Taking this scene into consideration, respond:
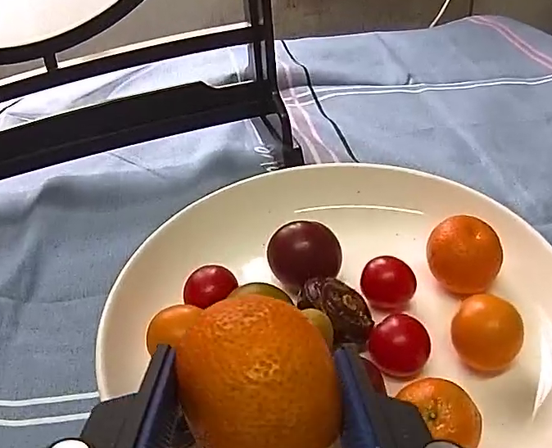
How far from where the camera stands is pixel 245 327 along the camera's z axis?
0.11 meters

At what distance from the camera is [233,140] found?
0.45 meters

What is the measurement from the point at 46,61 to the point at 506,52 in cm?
54.4

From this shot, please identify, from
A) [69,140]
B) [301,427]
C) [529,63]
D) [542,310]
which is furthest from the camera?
[529,63]

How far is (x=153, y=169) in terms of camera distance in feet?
1.39

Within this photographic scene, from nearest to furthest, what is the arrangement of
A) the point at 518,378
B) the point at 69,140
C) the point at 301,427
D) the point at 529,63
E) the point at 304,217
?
the point at 301,427
the point at 518,378
the point at 304,217
the point at 69,140
the point at 529,63

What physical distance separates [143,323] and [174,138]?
24.5cm

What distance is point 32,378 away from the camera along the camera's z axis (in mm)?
256

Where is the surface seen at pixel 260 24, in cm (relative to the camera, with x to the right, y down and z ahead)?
(-1.1, -15.9, 37.9)

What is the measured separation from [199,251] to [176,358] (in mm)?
199

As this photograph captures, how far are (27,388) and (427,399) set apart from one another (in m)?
0.21

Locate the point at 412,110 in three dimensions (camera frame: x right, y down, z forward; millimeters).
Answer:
(134, -112, 475)

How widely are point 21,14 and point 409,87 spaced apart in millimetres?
388

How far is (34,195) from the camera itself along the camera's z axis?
0.40 meters

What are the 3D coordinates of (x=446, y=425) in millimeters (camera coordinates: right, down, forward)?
(70, 81, 184)

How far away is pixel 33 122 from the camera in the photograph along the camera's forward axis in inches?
14.94

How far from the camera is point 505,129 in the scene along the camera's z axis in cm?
43.8

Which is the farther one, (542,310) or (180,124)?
(180,124)

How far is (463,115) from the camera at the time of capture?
0.46 meters

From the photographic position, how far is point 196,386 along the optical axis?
0.10m

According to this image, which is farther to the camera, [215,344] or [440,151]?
[440,151]

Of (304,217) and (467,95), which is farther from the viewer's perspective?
(467,95)
